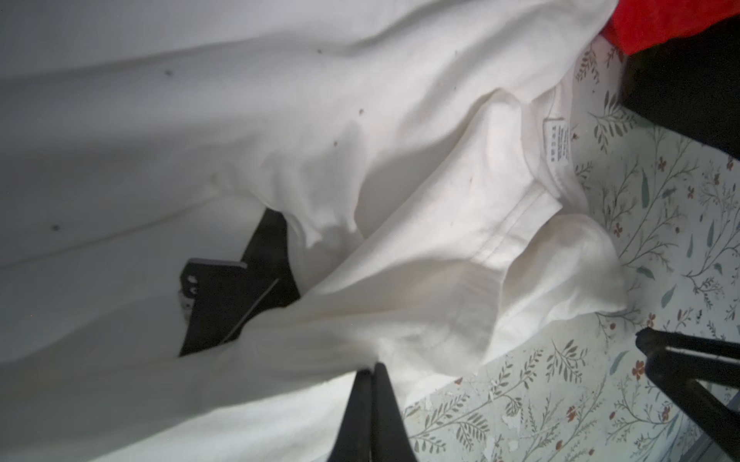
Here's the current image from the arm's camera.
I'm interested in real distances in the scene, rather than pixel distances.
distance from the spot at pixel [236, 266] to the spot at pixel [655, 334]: 296 millimetres.
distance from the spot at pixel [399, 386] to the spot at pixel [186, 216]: 127 millimetres.
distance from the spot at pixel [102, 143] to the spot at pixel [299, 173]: 68 millimetres.
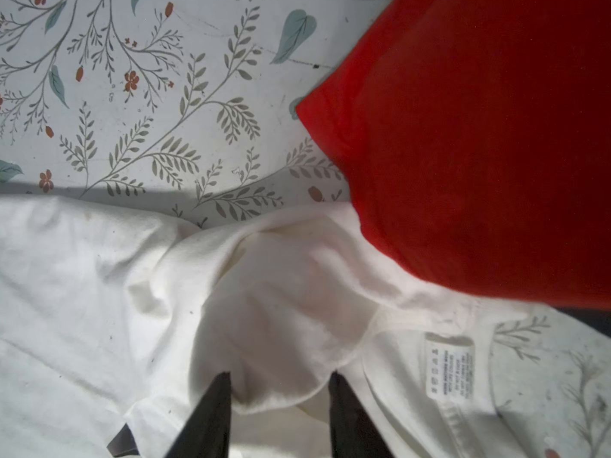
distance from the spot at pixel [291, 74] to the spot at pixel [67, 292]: 231 millimetres.
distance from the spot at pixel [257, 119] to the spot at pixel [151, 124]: 78 millimetres.
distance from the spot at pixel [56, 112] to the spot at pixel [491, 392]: 337 millimetres.
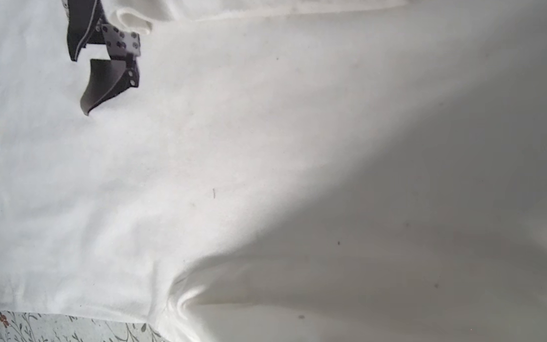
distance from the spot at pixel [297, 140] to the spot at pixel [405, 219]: 58 millimetres.
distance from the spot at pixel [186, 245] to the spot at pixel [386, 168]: 130 millimetres.
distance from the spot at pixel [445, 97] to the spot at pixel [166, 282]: 194 millimetres.
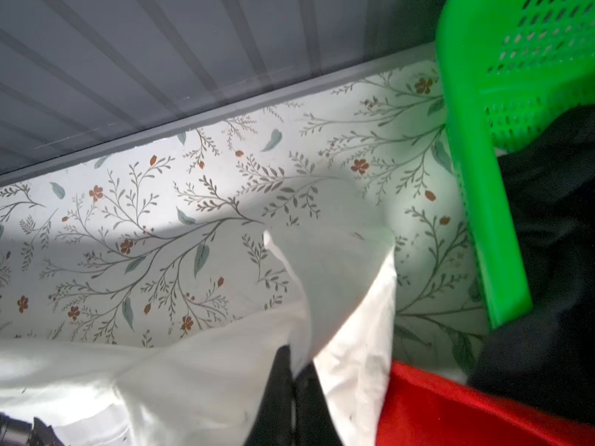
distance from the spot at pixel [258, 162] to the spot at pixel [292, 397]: 216 millimetres.
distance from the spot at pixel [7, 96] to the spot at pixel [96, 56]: 108 millimetres.
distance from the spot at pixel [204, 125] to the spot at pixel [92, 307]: 222 millimetres.
